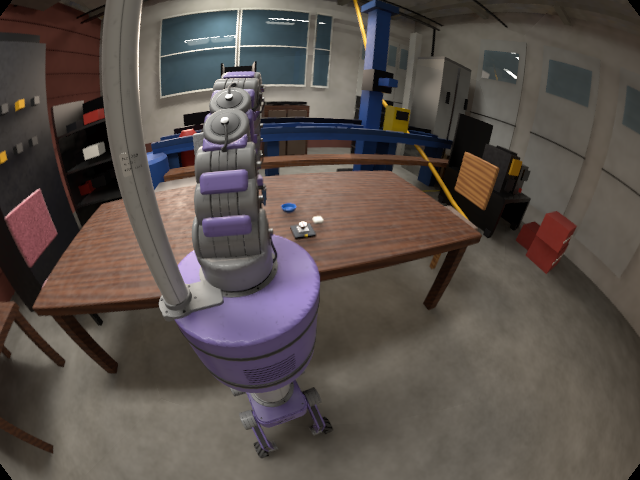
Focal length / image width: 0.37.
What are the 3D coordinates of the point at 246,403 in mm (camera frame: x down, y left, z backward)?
(952, 428, -1094)

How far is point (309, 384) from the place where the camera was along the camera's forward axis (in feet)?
4.072

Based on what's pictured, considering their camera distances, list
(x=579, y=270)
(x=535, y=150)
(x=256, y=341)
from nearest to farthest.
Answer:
(x=256, y=341)
(x=579, y=270)
(x=535, y=150)

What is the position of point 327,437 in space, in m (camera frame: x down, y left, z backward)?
(1.077, -0.041, -0.966)

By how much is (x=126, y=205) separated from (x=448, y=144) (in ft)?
15.555

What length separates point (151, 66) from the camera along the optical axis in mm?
3363

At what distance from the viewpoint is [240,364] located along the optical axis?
383 mm

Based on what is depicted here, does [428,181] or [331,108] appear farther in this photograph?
[331,108]

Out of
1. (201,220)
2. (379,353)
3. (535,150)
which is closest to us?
(201,220)

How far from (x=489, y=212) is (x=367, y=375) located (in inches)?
110.23

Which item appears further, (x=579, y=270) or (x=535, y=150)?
(x=535, y=150)

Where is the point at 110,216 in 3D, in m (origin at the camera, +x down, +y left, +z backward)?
(-0.174, 1.549, -1.247)

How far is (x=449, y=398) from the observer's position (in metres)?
1.122

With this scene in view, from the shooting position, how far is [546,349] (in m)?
1.280

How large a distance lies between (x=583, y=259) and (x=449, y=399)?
3939 mm

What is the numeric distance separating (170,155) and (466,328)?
370.6 centimetres

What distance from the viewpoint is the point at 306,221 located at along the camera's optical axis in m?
1.308

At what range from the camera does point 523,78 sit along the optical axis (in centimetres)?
251.9

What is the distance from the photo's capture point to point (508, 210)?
125.08 inches

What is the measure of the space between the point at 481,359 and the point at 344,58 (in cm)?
661.6

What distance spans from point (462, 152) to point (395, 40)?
4.476 metres

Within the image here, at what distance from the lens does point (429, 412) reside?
1.062 m

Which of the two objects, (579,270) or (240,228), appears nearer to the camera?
(240,228)
